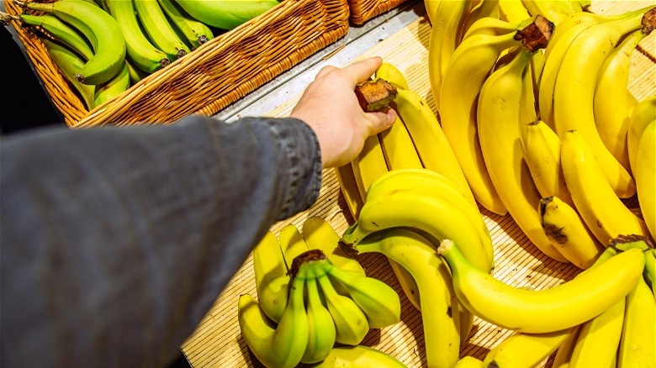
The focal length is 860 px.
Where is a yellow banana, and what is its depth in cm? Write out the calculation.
Position in the image: (510, 149)
Edges: (495, 70), (546, 254)
Apparent span = sqrt((546 - 495)^2 + (254 - 70)^2) = 191 px
Real span ≈ 17.0 cm
Depth = focal length * real span / apparent span = 860 * 17.0 / 191 = 76.5 cm
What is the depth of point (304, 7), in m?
0.949
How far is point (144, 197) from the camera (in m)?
0.499
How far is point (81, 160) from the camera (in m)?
0.490
